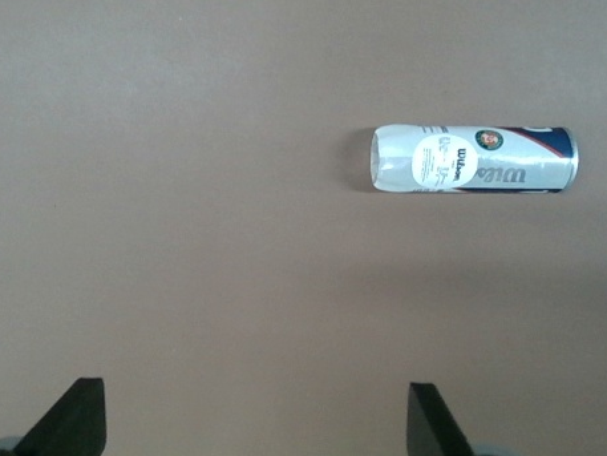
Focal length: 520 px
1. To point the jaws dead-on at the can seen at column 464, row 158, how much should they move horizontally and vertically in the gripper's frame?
Right 7.7in, up 3.5in.
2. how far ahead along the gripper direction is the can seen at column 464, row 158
15.5in.
